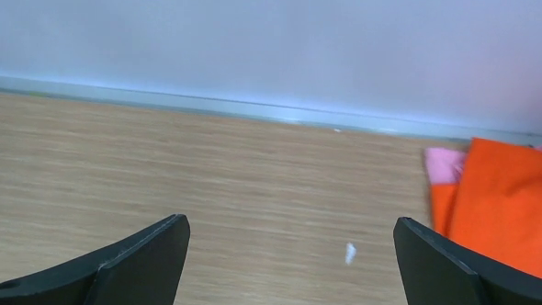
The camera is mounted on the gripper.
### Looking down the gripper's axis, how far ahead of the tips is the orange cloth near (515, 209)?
Around 17.5 centimetres.

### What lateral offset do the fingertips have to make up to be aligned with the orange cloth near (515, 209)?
Right 27.3 centimetres.

